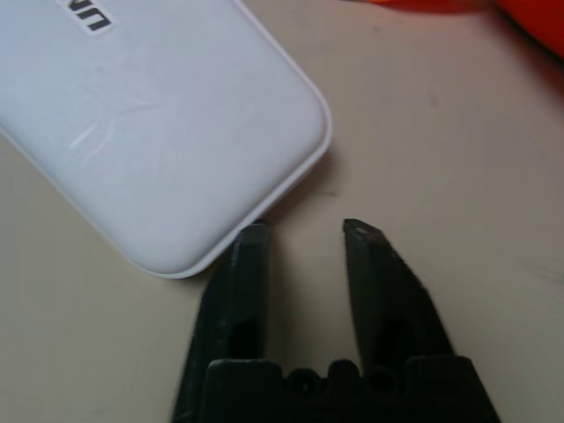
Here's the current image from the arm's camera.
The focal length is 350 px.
[INFO] estimated depth of the spot at [523, 128]: 0.165 m
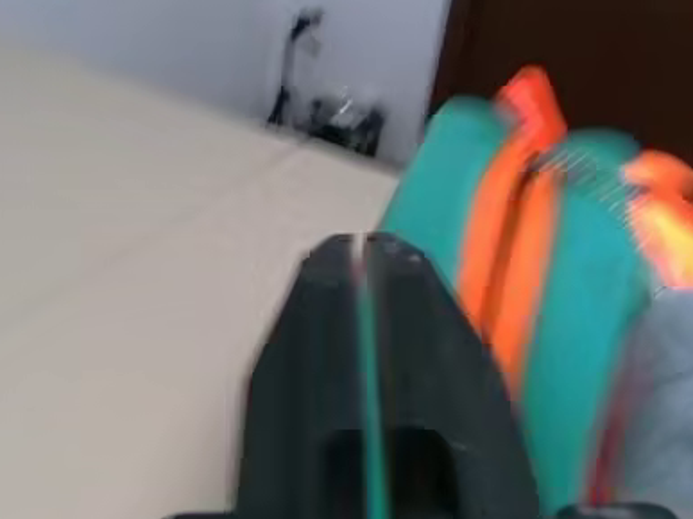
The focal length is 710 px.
[INFO] estimated depth of the spot at [527, 262]: 0.203 m
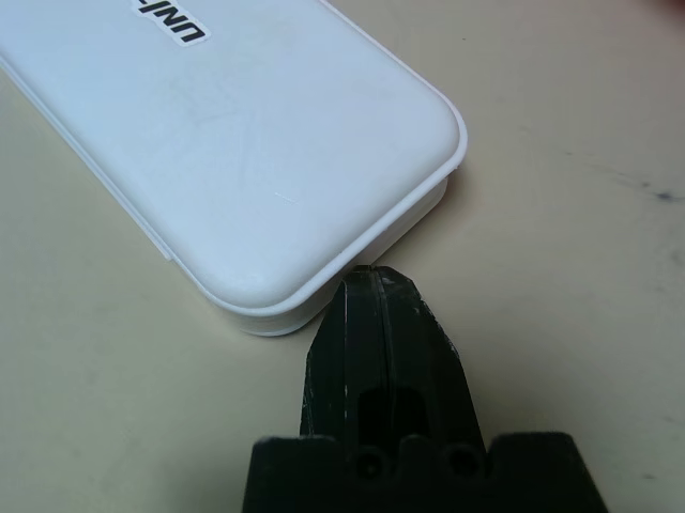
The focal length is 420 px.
[INFO] estimated depth of the spot at [485, 293]: 0.126 m
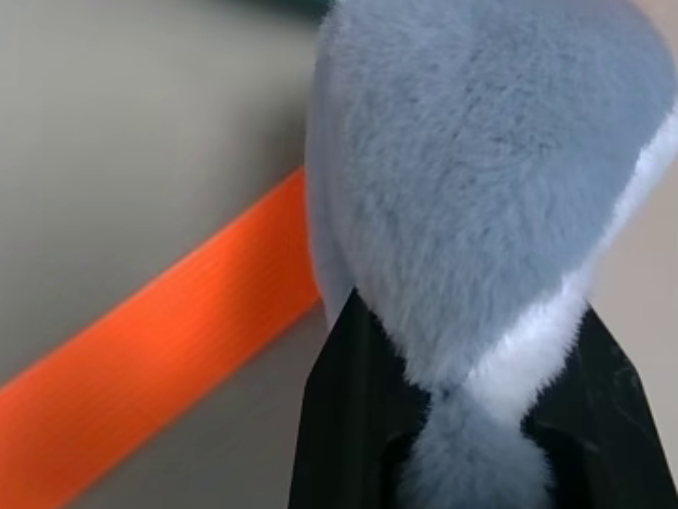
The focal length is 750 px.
[INFO] estimated depth of the spot at [598, 498]: 0.070 m
